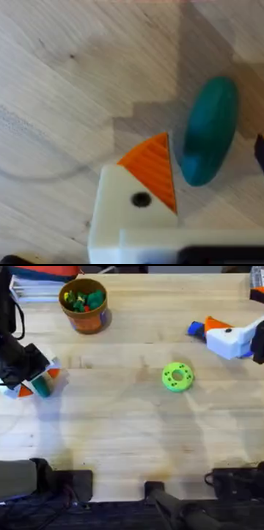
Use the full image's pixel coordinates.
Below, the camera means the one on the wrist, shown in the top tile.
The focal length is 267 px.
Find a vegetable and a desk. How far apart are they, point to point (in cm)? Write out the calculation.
Vegetable: at (210, 130), depth ≈ 17.0 cm
Desk: at (27, 88), depth ≈ 18.7 cm
Difference across the image ≈ 12.8 cm
Depth difference = 18.7 - 17.0 = 1.7 cm
Distance = √(difference across the image² + depth difference²) = √(12.8² + 1.7²) = 12.9 cm
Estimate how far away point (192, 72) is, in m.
0.183
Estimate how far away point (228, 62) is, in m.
0.180
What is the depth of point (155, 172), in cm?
13.9
